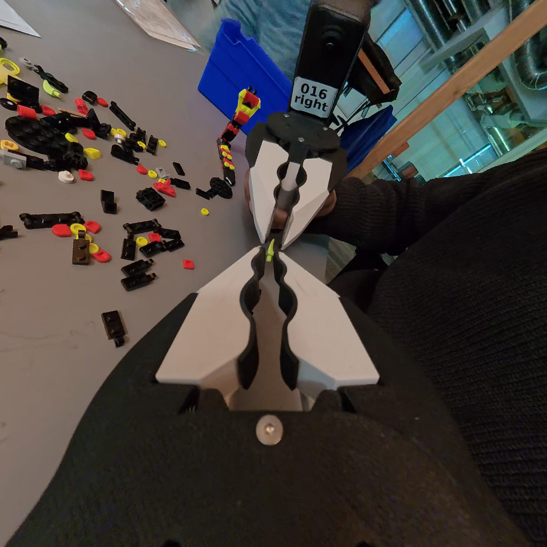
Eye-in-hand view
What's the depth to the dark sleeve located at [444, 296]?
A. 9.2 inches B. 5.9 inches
A. 9.2 inches
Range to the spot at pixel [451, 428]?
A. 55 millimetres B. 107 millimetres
A. 55 millimetres
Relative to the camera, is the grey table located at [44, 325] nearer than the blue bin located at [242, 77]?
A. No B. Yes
B. Yes
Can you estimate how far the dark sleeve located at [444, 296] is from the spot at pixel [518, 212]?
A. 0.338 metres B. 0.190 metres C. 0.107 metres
C. 0.107 metres
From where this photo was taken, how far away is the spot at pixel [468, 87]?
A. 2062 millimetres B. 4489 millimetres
A. 2062 millimetres
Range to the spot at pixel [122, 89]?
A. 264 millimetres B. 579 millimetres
A. 264 millimetres
